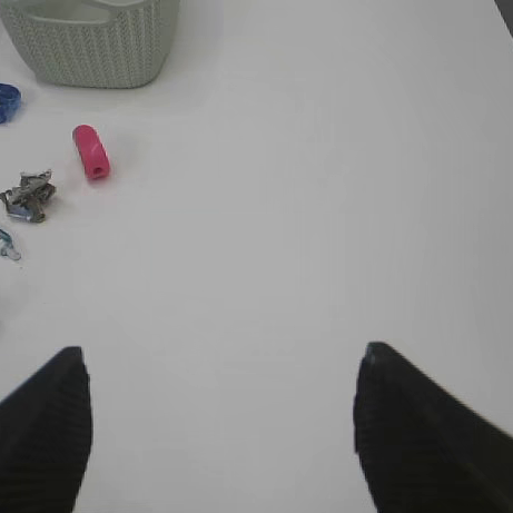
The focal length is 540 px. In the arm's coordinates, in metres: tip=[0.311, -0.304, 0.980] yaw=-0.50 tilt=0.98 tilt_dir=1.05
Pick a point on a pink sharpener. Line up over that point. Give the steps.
Pink sharpener: at (90, 153)
Going straight down, the gripper lands at: (207, 494)
Error right in the picture: about -0.089 m
Error up in the picture: about 0.244 m
Picture right, in the arm's axes = (cos(yaw), sin(yaw)) = (cos(-0.50), sin(-0.50)) = (0.878, -0.479)
Picture up, in the arm's axes = (-sin(yaw), cos(yaw)) = (0.479, 0.878)
Move = error right * picture right + error up * picture up = -0.089 * (0.878, -0.479) + 0.244 * (0.479, 0.878) = (0.039, 0.257) m
Goal = tip + move = (0.311, -0.304) + (0.039, 0.257) = (0.350, -0.047) m
Length of the move = sqrt(0.039^2 + 0.257^2) = 0.260 m
Lined up before the move (within 0.02 m)? 0.260 >= 0.02, so no
